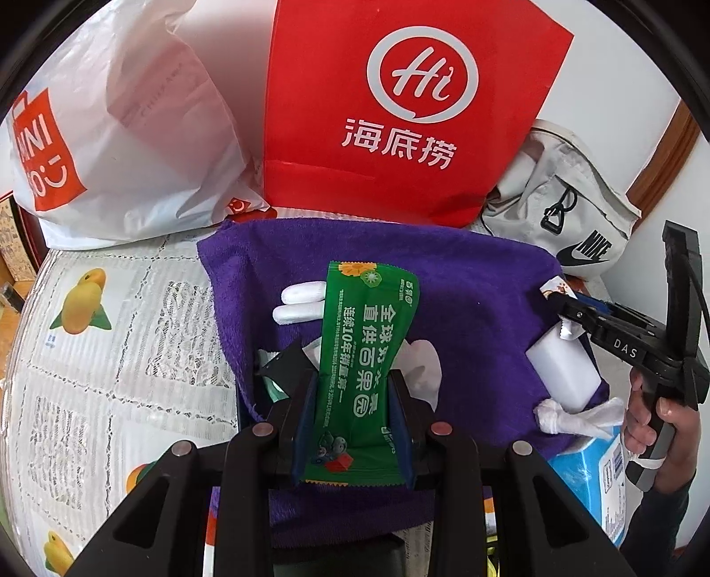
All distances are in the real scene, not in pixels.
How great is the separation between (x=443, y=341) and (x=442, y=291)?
0.161 feet

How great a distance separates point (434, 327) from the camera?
212 mm

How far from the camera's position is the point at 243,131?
19.3cm

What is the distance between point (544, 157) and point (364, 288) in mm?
270

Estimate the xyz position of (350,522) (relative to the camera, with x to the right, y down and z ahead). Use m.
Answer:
(0.000, 0.107, 0.105)

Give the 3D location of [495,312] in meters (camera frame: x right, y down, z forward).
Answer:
(0.139, 0.004, 0.235)

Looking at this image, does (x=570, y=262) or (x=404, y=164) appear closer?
(x=404, y=164)

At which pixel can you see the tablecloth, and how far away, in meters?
[124, 320], 0.156 meters

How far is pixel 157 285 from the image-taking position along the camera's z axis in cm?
17.7

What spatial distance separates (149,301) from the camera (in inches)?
6.64

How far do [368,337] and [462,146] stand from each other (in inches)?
7.55

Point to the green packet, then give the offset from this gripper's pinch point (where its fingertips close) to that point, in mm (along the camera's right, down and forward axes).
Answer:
[364,355], offset (6, -15, -19)

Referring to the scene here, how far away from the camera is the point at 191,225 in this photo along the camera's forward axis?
0.630 ft

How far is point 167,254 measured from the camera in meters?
0.19

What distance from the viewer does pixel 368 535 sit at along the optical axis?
0.319ft

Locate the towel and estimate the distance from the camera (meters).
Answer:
(466,284), 0.244 meters

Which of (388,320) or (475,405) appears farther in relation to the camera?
(475,405)

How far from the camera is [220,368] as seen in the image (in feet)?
0.53

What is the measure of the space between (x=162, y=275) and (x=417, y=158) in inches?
9.22

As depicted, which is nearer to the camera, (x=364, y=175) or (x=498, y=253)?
(x=364, y=175)

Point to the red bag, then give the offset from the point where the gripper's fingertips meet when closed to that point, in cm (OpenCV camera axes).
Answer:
[400,111], offset (3.8, -18.5, 3.6)
